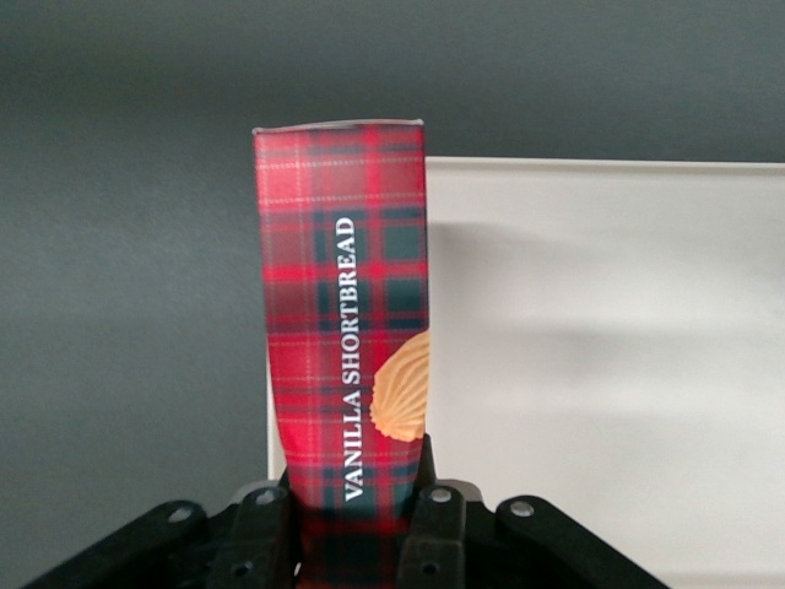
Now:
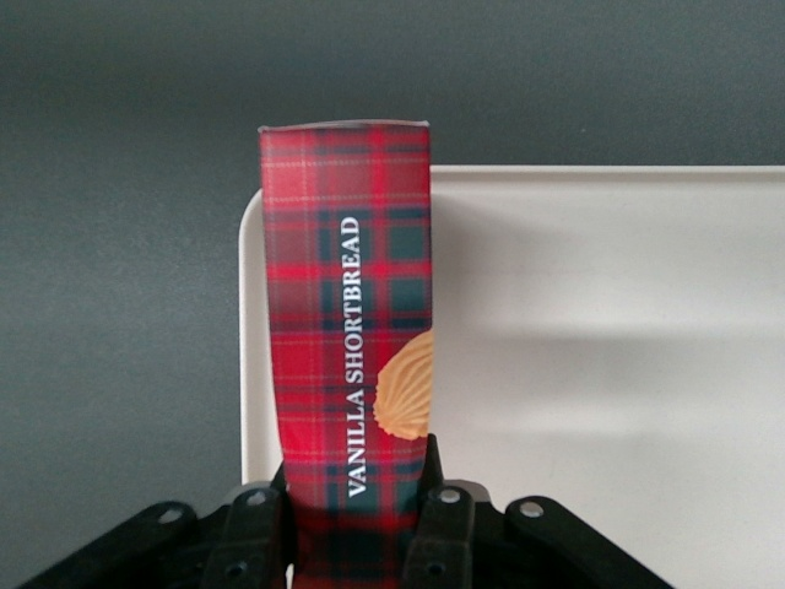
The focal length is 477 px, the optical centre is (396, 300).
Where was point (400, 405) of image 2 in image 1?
moved
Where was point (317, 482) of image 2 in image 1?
moved
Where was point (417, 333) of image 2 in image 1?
moved
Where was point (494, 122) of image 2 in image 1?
[469, 122]
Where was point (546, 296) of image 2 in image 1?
[506, 261]
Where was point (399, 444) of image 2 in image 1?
moved
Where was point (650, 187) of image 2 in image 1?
[590, 176]
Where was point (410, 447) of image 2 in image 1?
moved
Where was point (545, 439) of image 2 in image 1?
[503, 373]
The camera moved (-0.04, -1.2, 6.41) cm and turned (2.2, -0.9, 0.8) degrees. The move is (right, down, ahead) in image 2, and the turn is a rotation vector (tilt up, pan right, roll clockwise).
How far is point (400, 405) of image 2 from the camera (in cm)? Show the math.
In image 1: it moved, so can't triangulate
Depth ≈ 11.6 cm
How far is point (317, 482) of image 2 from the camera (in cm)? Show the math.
In image 1: it moved, so can't triangulate
Depth ≈ 11.8 cm
